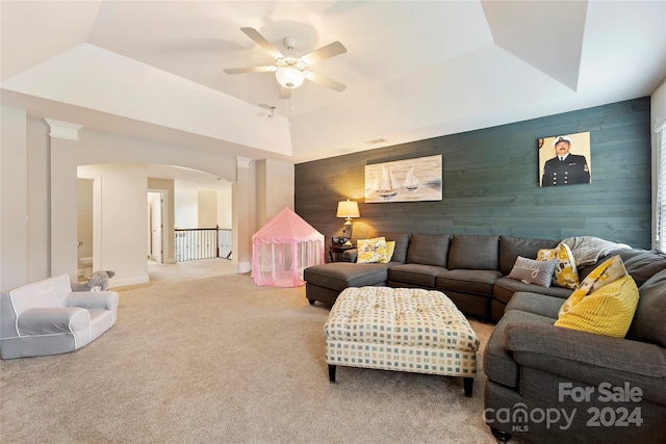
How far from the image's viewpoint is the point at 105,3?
228cm

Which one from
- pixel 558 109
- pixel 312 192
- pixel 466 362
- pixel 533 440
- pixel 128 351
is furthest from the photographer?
pixel 312 192

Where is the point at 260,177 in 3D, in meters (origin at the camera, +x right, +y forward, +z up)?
(-1.58, 6.12, 0.98)

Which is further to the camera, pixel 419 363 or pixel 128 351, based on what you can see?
pixel 128 351

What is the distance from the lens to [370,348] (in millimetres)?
1947

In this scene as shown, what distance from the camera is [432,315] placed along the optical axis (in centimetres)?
206

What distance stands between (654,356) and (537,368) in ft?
1.46

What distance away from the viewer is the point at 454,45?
9.05ft

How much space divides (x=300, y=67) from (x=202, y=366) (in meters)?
2.73

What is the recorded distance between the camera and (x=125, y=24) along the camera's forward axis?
2.52 meters

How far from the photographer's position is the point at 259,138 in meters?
4.98

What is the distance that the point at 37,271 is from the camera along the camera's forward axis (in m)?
3.60

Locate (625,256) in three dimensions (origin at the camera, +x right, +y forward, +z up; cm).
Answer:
(246, 235, -29)

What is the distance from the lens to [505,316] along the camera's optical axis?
6.52ft

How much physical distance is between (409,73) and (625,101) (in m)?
2.37

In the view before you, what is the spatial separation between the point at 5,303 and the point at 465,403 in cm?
364

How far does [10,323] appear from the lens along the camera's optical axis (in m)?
2.34

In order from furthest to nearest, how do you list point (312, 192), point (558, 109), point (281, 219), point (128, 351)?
point (312, 192) → point (281, 219) → point (558, 109) → point (128, 351)

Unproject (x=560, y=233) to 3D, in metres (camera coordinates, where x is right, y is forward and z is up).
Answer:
(2.83, 3.48, -0.14)

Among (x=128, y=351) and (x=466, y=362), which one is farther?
(x=128, y=351)

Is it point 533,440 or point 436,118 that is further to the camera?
point 436,118

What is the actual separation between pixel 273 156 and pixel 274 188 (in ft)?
2.42

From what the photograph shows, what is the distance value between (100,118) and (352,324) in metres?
3.99
